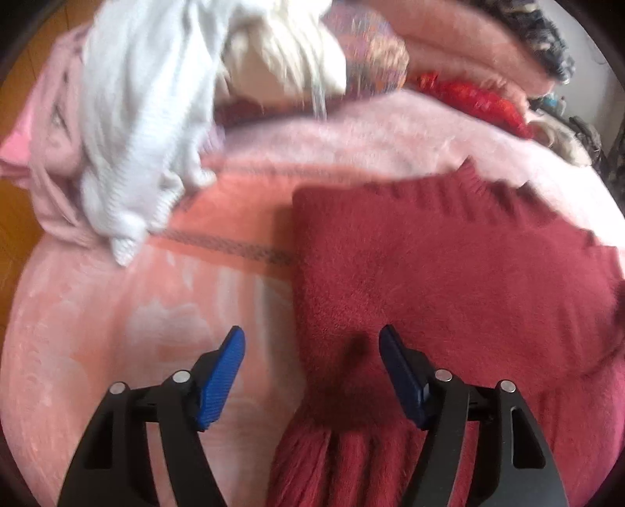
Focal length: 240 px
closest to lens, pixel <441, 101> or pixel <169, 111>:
Pixel <169, 111>
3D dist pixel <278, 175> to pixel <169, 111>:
5.3 in
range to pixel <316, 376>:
4.6 in
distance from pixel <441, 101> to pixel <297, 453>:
24.4 in
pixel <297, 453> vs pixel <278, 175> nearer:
Pixel <297, 453>
